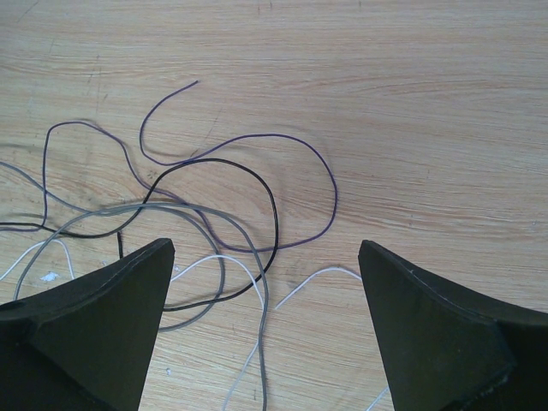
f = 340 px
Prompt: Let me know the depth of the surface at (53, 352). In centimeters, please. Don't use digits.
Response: Seven centimetres.

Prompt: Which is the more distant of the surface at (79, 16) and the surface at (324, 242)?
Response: The surface at (79, 16).

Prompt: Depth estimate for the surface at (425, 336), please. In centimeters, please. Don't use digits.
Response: Nine centimetres.

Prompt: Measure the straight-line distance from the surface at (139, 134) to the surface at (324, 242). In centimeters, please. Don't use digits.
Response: Twenty-one centimetres.

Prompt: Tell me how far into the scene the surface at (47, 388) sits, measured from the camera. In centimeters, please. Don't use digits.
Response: Seven centimetres.

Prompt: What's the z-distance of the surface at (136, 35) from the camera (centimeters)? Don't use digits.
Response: Thirty-five centimetres.

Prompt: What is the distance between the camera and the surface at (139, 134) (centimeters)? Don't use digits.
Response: Thirty-two centimetres.

